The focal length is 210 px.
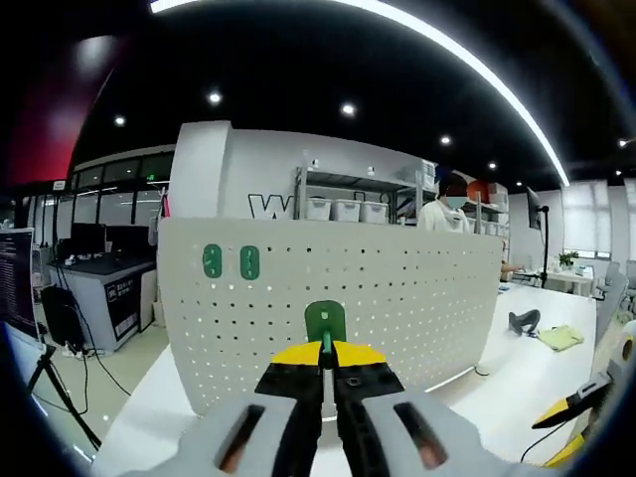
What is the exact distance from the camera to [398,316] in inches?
12.52

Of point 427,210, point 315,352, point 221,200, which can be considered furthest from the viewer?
point 221,200

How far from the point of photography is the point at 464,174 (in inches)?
142.66

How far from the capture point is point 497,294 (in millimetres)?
402

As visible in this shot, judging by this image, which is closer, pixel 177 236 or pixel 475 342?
pixel 177 236

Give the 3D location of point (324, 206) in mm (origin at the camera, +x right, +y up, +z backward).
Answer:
(11, 400, -2237)

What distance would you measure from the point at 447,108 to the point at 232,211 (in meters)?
3.22

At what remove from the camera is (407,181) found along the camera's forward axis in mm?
2829

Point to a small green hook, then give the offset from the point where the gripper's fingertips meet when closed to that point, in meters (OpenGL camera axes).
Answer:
(325, 323), offset (0.004, 0.002, 0.003)

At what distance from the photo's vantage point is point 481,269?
0.37 metres

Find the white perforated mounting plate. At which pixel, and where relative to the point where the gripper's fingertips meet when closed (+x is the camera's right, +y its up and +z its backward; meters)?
(397, 298), offset (0.123, -0.038, -0.191)

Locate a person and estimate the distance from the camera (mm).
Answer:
[449,204], 1400 mm

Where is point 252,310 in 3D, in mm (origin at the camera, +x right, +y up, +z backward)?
(-95, -91, -263)

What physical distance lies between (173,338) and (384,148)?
347.0 cm

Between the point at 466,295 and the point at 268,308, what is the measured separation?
39.0 centimetres

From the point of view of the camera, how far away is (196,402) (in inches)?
9.47

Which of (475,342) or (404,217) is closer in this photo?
(475,342)

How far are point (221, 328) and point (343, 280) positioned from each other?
7.40 inches

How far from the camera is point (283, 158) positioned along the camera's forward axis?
103.75 inches

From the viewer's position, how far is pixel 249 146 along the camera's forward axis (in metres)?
2.51
